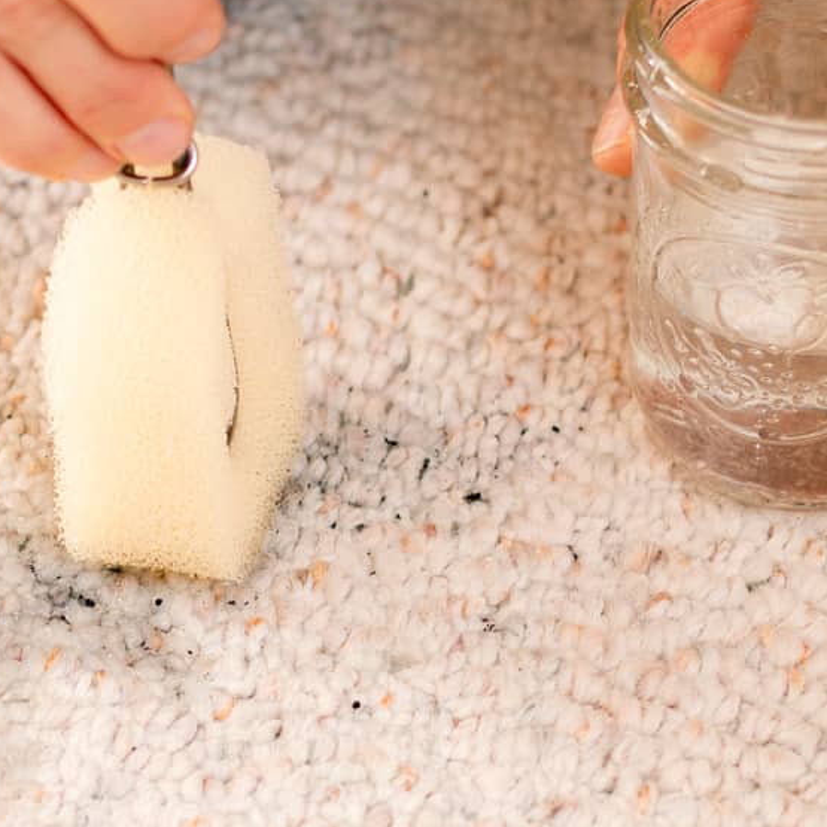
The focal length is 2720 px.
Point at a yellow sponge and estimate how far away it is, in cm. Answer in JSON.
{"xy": [175, 370], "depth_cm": 54.2}
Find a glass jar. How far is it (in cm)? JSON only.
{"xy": [809, 188], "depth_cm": 51.9}
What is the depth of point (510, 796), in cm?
55.3
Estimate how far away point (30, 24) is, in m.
0.490
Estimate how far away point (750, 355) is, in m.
0.571
